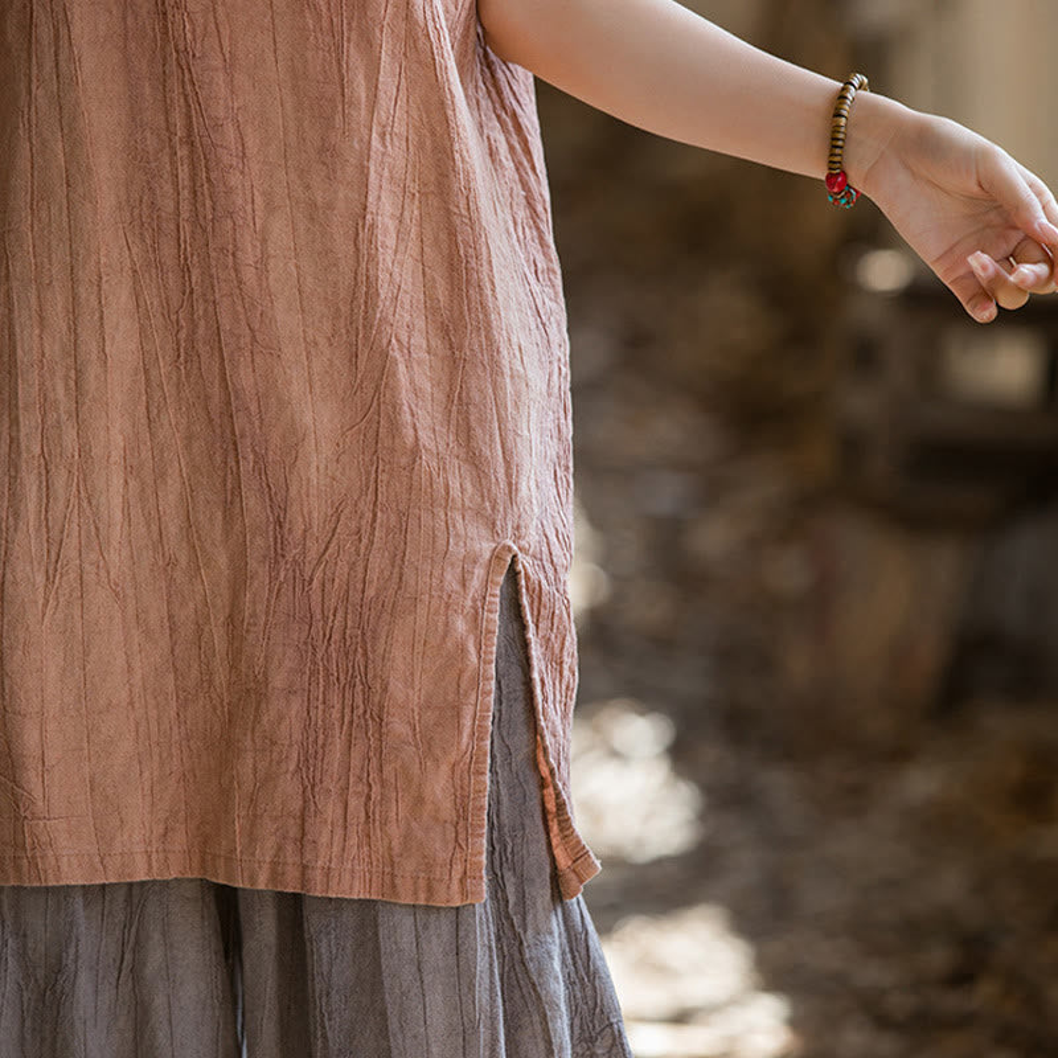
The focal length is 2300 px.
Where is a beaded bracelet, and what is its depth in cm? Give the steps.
Location: (839, 144)
Opposite edges: (836, 205), (852, 74)
Apparent size = √((852 - 836)² + (205 - 74)²) = 132 px
Actual size ≈ 6.8 cm
Distance = focal length × actual size / apparent size = 2300 × 6.8 / 132 = 118.5 cm
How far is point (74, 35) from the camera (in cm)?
117.8
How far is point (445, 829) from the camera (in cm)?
117.5
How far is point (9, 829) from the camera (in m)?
1.216
